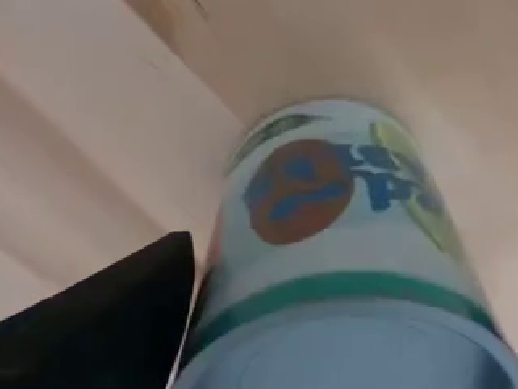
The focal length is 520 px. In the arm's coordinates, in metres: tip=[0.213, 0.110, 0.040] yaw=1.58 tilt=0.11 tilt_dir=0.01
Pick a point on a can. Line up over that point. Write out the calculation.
Can: pixel (333, 304)
Where the gripper would land: (371, 249)
Offset right in the image ≈ -0.009 m
Offset up in the image ≈ 0.014 m (measured in the arm's xy plane; from this camera angle, the point appears below the landing spot)
Image right, in the arm's axes = (cos(yaw), sin(yaw)) = (cos(1.58), sin(1.58)) = (-0.009, 1.000)
Image up, in the arm's axes = (-sin(yaw), cos(yaw)) = (-1.000, -0.009)
Move = offset right * image right + offset up * image up = -0.009 * (-0.009, 1.000) + 0.014 * (-1.000, -0.009) = (-0.014, -0.009) m
New position = tip + move = (0.213, 0.110) + (-0.014, -0.009) = (0.199, 0.101) m
Distance to move = sqrt((-0.014)^2 + (-0.009)^2) = 0.017 m
Lined up to begin with (within 0.02 m)? 0.017 < 0.02, so yes
